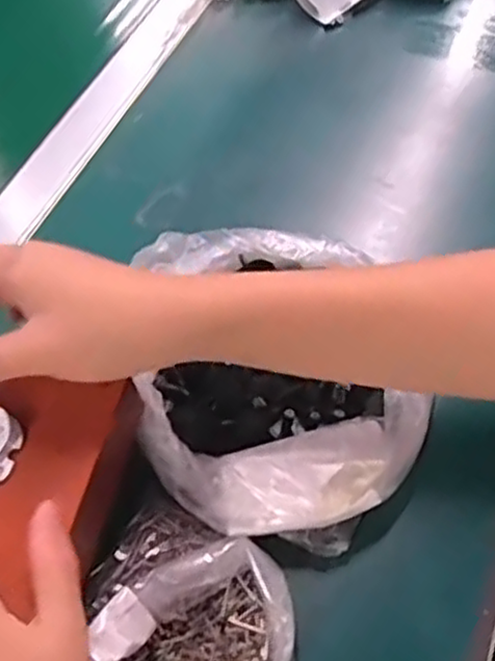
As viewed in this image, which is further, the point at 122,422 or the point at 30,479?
the point at 122,422

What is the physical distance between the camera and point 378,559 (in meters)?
0.381

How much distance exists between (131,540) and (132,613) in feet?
0.137

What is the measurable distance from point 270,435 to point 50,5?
2.309ft

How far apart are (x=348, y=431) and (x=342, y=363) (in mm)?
50

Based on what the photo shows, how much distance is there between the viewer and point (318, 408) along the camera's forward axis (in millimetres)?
398

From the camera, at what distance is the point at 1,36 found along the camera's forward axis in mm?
921

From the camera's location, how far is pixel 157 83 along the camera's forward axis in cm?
55.6

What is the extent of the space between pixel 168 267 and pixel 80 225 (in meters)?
0.099

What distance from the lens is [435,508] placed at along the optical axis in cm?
39.4

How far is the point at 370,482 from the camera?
1.204 ft

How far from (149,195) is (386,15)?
25.9 centimetres

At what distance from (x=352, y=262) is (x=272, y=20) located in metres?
0.270

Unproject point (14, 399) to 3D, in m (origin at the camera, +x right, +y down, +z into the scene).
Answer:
(-0.107, 0.031, 0.348)

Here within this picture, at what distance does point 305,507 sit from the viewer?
0.360 meters

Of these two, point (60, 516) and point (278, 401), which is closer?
point (60, 516)

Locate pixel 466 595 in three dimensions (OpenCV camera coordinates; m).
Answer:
(0.110, 0.133, 0.369)

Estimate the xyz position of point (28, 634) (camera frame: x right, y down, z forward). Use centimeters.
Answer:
(-8.1, 11.3, 28.7)

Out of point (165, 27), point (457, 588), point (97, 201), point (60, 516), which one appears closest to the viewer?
point (60, 516)

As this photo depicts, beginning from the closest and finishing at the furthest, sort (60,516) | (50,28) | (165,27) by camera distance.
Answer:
(60,516), (165,27), (50,28)

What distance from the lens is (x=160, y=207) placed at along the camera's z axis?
1.663ft

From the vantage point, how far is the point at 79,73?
948mm

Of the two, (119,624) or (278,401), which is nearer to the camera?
(119,624)
